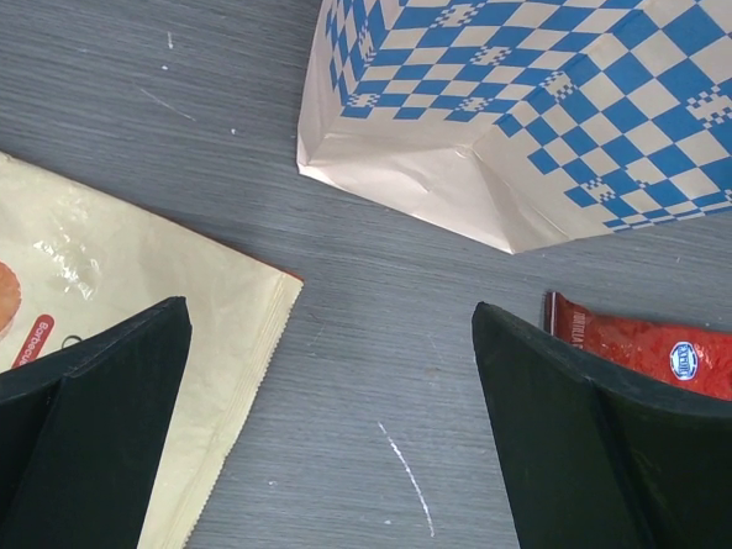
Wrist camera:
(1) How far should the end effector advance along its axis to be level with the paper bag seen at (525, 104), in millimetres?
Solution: 90 mm or so.
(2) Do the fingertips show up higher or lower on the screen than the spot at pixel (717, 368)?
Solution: The fingertips are higher in the shot.
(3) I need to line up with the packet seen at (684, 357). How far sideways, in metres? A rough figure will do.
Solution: 0.22 m to the right.
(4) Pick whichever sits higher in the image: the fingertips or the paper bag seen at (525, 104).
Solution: In the image, the paper bag seen at (525, 104) appears higher than the fingertips.
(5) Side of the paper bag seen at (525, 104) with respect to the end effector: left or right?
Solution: That's right.
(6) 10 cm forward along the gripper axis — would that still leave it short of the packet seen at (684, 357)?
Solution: No
